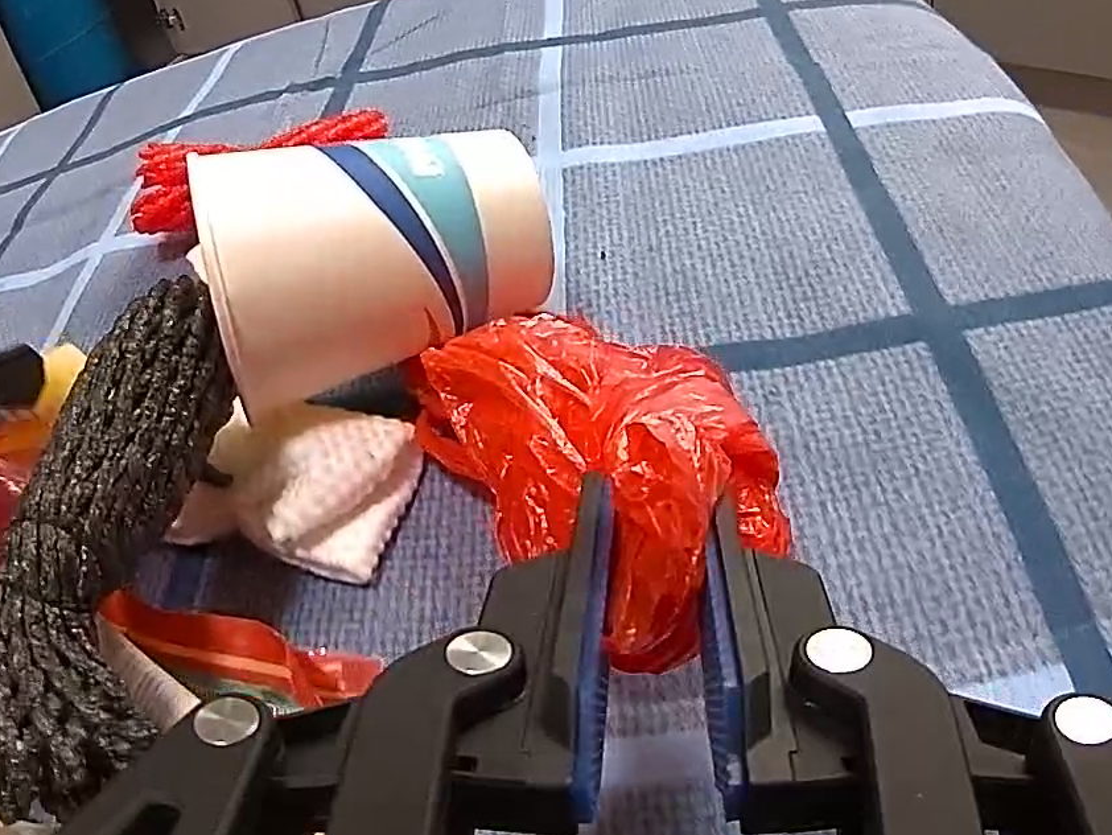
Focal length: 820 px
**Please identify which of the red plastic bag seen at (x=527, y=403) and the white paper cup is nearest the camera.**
The red plastic bag

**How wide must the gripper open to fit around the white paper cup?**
About 5 cm

